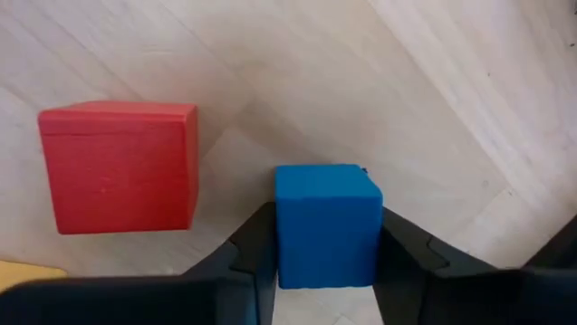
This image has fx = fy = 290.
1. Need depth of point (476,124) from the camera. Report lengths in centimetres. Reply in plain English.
The range from the camera to point (476,124) is 11.3 centimetres.
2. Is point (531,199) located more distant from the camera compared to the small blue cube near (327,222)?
yes
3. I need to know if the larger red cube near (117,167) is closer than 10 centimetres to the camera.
yes
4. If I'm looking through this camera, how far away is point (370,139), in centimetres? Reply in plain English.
From the lens, point (370,139) is about 10.6 centimetres away.
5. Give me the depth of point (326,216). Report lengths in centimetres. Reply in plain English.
In camera coordinates, point (326,216) has a depth of 8.0 centimetres.
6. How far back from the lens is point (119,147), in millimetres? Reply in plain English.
The depth of point (119,147) is 66 millimetres.
